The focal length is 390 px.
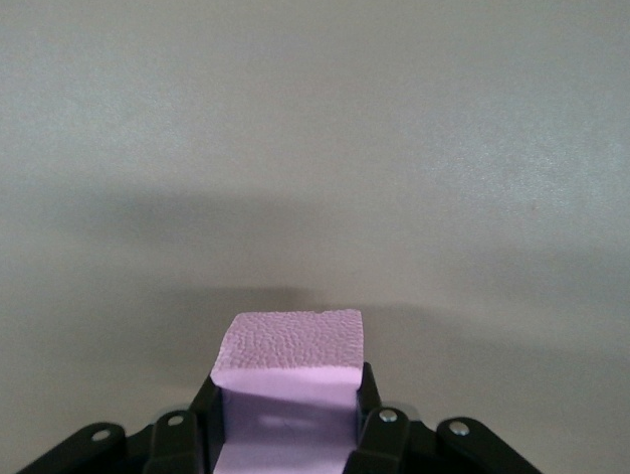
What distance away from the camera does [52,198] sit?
0.26 metres

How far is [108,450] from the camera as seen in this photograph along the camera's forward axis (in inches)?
3.99

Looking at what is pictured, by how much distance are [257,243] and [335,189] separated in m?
0.06

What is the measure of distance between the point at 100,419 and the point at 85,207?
150 mm

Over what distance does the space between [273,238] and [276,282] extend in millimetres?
29

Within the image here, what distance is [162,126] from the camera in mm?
244

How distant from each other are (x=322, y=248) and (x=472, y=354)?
11.7 centimetres

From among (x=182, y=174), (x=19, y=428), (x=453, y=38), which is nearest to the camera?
(x=453, y=38)

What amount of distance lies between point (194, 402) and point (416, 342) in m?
0.16

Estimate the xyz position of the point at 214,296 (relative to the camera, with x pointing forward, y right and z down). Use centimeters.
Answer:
(25.5, -6.6, 3.9)

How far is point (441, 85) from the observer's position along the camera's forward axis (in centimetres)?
22.6

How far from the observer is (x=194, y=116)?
241mm

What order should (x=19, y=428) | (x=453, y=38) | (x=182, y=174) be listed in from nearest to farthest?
(x=453, y=38) → (x=182, y=174) → (x=19, y=428)

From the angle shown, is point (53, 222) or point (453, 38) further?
point (53, 222)

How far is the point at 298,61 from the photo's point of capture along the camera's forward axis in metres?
0.23

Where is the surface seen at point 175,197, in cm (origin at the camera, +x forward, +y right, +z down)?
(24.9, -8.9, -2.5)

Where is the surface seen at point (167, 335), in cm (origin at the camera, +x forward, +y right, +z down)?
(26.1, -9.9, 6.6)

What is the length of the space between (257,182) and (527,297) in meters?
0.18

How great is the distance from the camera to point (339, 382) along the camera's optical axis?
13.3 centimetres

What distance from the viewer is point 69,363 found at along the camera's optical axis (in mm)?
271

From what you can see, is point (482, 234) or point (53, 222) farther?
point (53, 222)

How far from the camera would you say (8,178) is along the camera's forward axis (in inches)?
10.14
